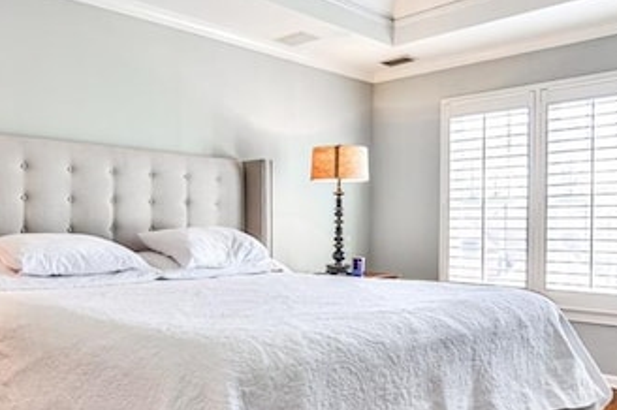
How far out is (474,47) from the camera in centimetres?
465

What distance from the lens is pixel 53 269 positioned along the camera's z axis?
98.0 inches

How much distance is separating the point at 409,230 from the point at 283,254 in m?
1.21

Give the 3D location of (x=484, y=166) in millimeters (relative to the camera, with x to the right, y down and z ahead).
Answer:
(1296, -279, 4739)

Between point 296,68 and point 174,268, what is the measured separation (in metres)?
2.22

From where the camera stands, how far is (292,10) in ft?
12.3

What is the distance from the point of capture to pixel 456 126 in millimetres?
4921

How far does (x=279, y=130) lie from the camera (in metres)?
4.58

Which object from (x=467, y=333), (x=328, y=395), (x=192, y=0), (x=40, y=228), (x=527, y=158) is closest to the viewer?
(x=328, y=395)

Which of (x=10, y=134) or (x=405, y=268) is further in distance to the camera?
(x=405, y=268)

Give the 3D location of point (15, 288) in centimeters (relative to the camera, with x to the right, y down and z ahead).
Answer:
(-117, 33, 229)

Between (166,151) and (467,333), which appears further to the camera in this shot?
(166,151)

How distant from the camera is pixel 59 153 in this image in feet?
10.1

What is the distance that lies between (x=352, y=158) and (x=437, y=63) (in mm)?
1210

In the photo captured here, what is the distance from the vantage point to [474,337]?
1.91 meters

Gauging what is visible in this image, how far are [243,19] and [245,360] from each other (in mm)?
3067

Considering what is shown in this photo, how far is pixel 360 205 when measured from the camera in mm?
5323

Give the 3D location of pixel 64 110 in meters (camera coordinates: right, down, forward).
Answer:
(-1.37, -0.53, 3.28)

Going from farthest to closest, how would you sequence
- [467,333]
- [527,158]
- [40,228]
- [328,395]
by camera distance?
[527,158], [40,228], [467,333], [328,395]

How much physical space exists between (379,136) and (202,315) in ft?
12.8

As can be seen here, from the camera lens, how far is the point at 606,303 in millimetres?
4137

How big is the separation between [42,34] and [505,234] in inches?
134

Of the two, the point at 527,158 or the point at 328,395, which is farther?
the point at 527,158
